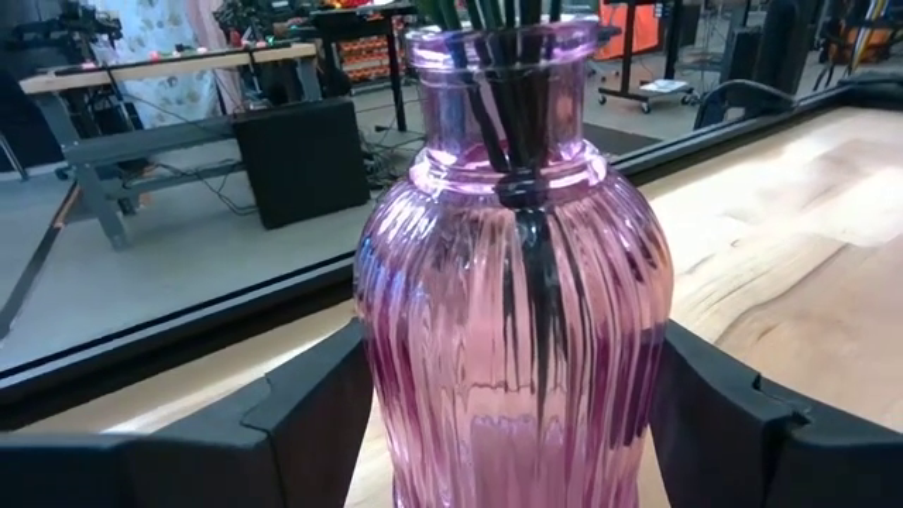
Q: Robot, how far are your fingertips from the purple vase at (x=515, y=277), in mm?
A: Roughly 42 mm.
